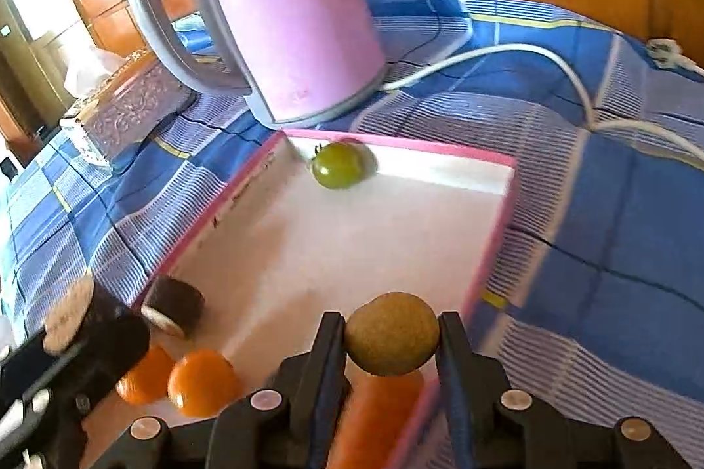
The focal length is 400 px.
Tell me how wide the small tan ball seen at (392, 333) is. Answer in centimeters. 2.6 cm
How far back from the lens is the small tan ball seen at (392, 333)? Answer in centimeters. 10.3 cm
